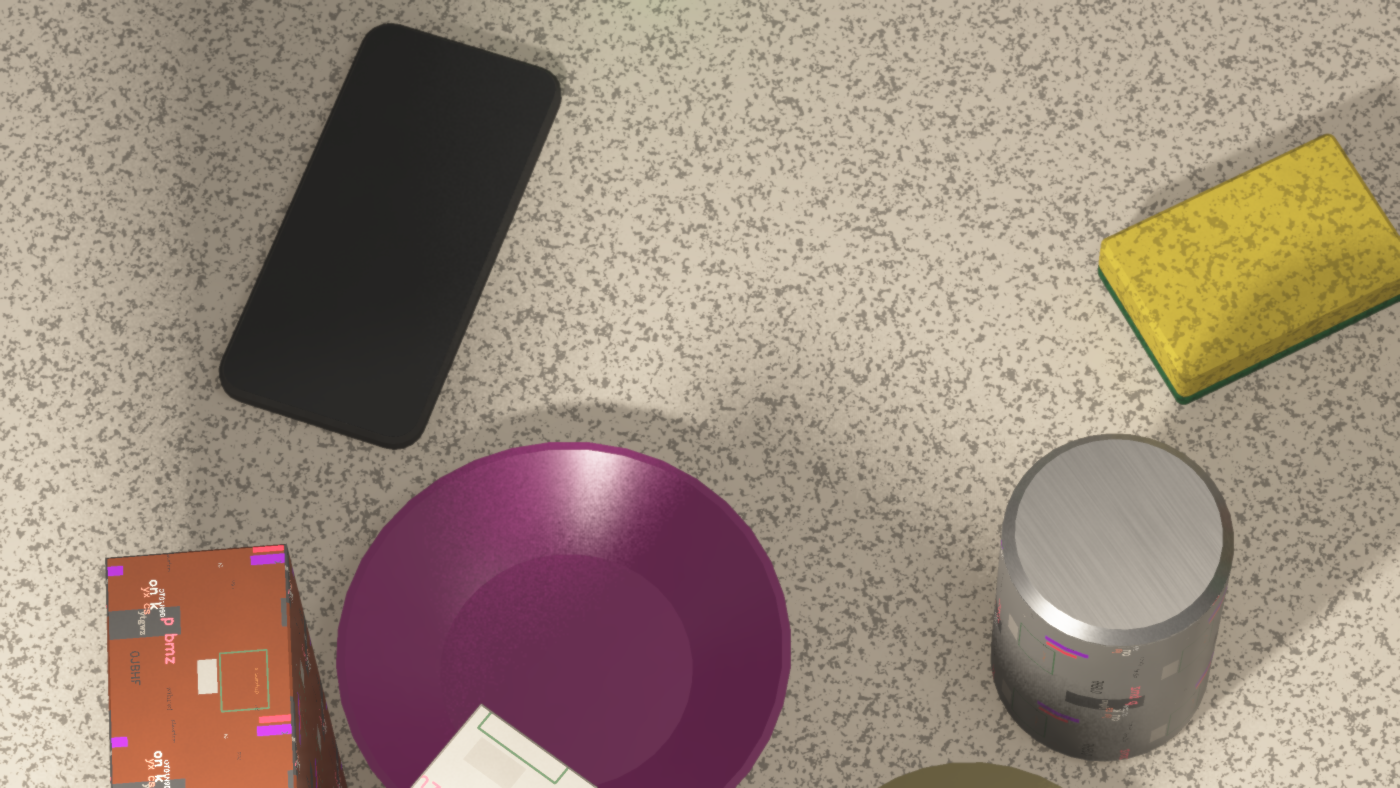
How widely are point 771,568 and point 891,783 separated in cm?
8.7

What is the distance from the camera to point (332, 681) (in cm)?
160.1

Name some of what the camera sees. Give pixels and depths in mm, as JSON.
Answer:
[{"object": "phone", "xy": [391, 236], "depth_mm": 1664}, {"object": "sponge", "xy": [1254, 268], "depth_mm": 1634}]

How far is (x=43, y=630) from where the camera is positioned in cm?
161.2

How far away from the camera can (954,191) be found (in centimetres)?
167.7

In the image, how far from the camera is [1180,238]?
64.57 inches

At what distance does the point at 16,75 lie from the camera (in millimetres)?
1705

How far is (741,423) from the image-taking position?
5.379ft

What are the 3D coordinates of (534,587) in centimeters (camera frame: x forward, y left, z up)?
(161.0, 5.6, -6.6)

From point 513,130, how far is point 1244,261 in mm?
264

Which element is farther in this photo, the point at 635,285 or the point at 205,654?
the point at 635,285

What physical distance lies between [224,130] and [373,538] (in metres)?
0.171

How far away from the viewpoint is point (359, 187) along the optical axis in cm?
167.3

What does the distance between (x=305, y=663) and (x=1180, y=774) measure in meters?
0.323

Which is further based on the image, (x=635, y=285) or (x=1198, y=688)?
(x=635, y=285)

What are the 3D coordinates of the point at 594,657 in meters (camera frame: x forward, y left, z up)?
(1.599, 0.036, -0.089)

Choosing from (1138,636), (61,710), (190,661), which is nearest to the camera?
(190,661)

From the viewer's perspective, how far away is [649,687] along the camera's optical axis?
159.4cm
